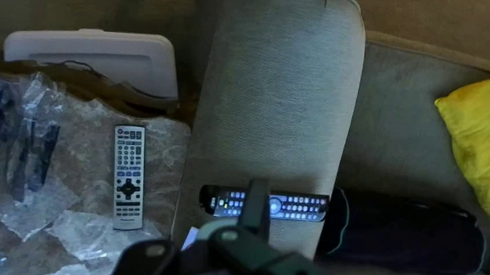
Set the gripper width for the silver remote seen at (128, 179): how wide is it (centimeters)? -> That'd be about 5.2 cm.
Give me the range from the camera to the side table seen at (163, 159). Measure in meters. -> The camera is 0.790 m from the side table seen at (163, 159).
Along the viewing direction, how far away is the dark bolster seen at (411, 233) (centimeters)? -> It's about 92.5 cm away.
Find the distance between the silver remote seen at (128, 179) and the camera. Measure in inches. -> Roughly 29.9 in from the viewpoint.
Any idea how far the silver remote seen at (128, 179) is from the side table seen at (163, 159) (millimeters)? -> It's about 70 mm.
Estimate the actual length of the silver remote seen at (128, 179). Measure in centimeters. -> Somewhere around 19.3 cm.
